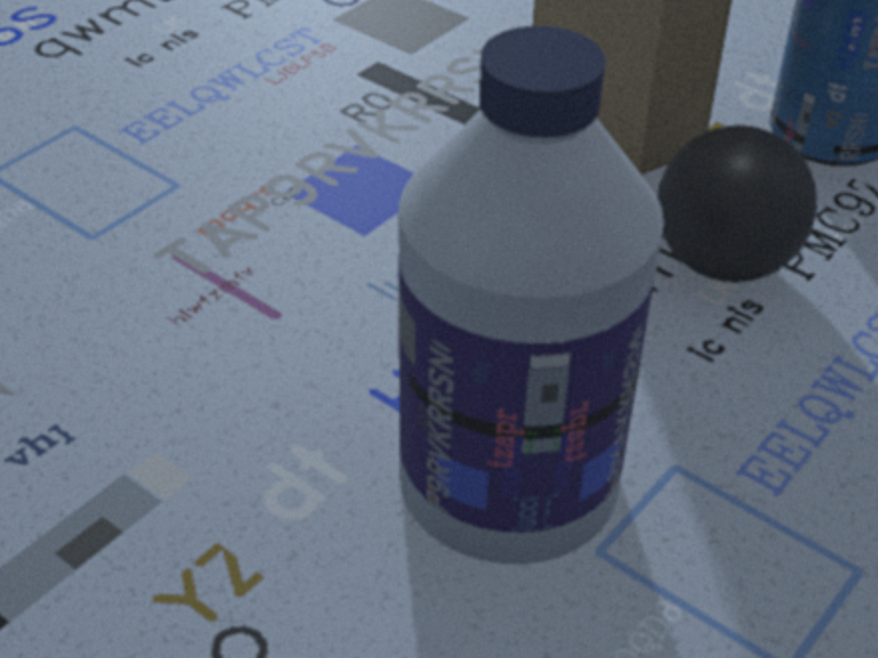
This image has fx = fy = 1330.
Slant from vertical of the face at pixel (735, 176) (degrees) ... 55
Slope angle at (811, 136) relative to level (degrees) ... 90
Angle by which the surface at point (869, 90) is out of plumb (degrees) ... 0
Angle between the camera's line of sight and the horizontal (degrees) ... 43
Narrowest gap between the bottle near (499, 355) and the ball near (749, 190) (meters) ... 0.07
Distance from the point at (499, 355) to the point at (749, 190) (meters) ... 0.15
